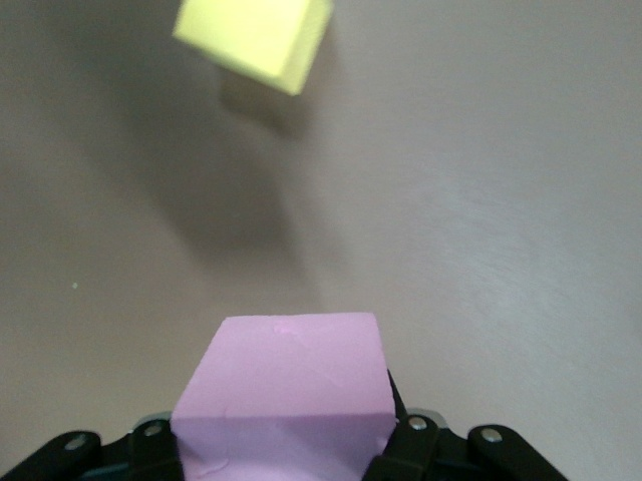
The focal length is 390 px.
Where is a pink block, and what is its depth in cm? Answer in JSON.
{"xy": [286, 400], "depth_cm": 11.0}
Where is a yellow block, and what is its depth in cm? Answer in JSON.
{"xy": [266, 40], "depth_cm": 20.5}
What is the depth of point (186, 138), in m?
0.28
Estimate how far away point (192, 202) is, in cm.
28.9
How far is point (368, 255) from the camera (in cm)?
28.4
